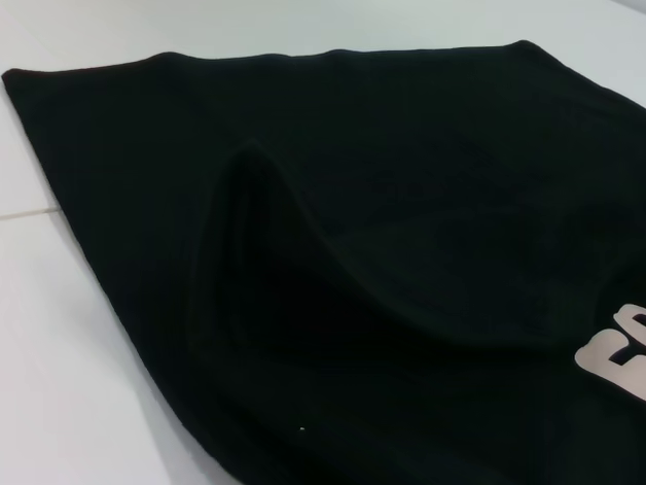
Find the distance between point (636, 120) and the camera. Answer: 56.9 centimeters.
Find the distance between point (357, 25) and the camera. Answer: 66.2 centimeters.
Find the distance between point (569, 262) and the camera. Answer: 37.2 centimeters.
Find the distance between point (27, 221) and the camera. Answer: 31.3 centimeters.
Find the distance between point (476, 82) and the camera. Answer: 57.8 centimeters.
Find the distance between point (15, 158) and the camera. Answer: 35.7 centimeters.
